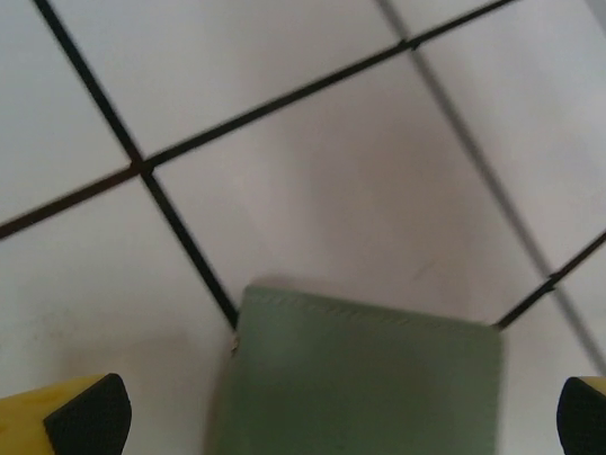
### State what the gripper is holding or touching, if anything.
The gripper does not appear to be holding anything, as its fingers are wide apart.

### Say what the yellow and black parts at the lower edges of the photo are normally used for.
Gripping and picking up objects

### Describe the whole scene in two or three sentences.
A flat, muted green item with rounded corners and a stitched-looking edge lies on a surface of pale tiles separated by dark lines. Parts of a yellow and black gripper show at the lower left and lower right edges. The image is slightly blurry.

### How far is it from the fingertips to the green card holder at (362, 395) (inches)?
1.6

